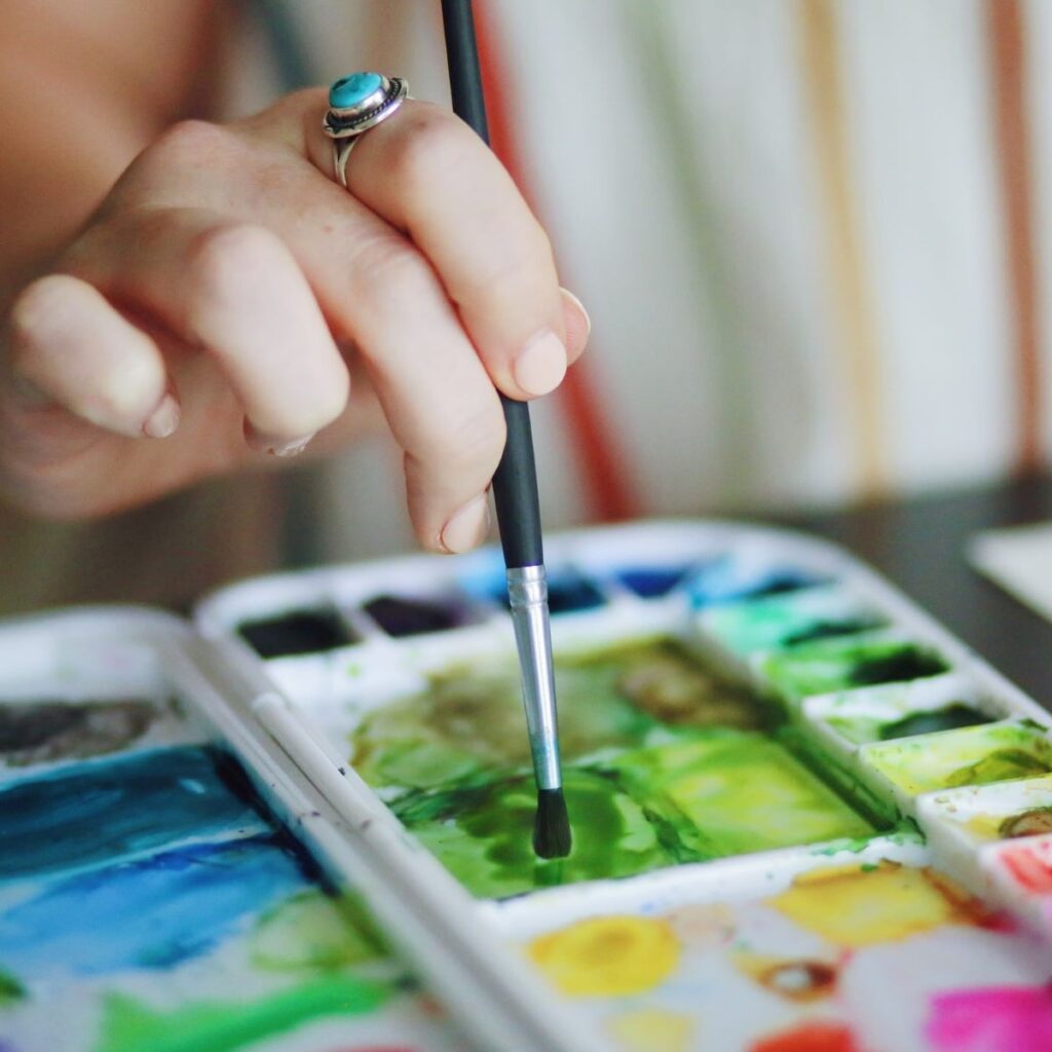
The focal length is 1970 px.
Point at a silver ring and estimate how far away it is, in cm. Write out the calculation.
Position in the image: (359, 112)
Endpoints: (333, 171), (383, 75)
Apparent span = sqrt((383 - 333)**2 + (171 - 75)**2) = 108 px
Real span ~ 1.8 cm
Distance from the camera = focal length * real span / apparent span = 1970 * 1.8 / 108 = 32.8 cm
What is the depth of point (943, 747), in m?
0.336
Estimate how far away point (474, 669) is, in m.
0.387
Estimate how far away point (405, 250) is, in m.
0.319
